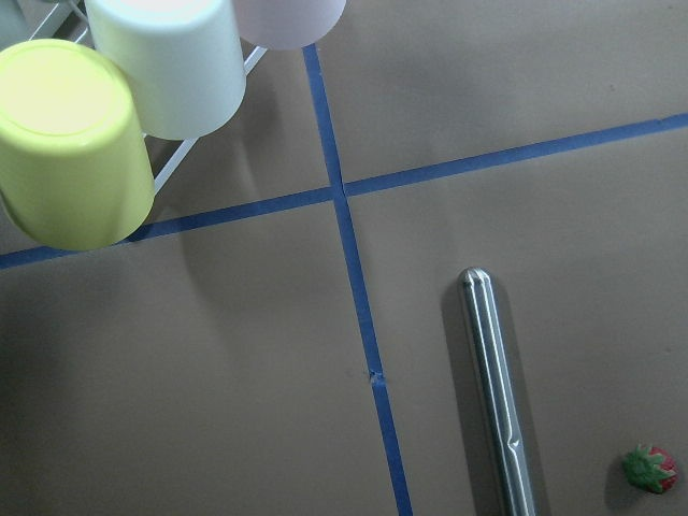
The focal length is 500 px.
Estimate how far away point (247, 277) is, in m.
0.351
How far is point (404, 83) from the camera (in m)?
0.352
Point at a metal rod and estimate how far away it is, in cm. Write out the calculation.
Location: (476, 284)
Edge pixels: (483, 395), (512, 390)
Size in pixels = √((512 - 483)² + (395 - 390)²) = 29 px
Actual size ≈ 1.9 cm
Depth = focal length × actual size / size in pixels = 500 × 1.9 / 29 = 32.8 cm
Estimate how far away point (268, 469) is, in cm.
35.0
